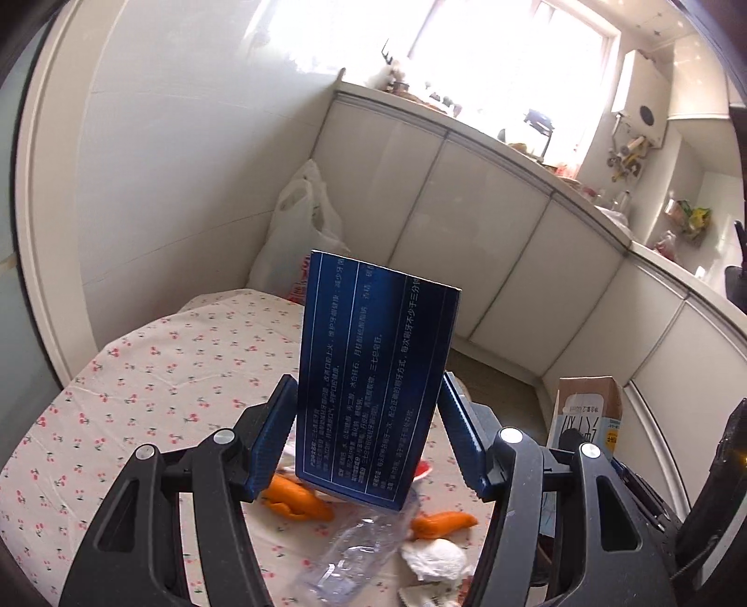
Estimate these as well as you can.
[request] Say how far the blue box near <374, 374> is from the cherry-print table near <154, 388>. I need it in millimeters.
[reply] 334 millimeters
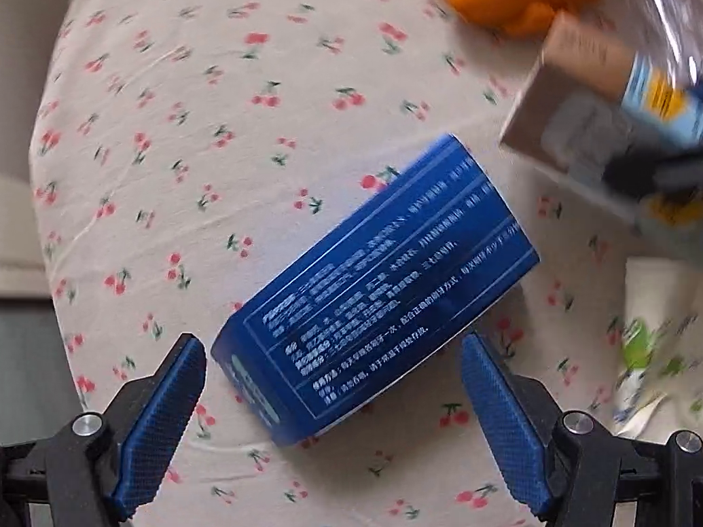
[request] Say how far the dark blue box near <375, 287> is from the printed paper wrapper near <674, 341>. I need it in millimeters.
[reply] 127 millimeters
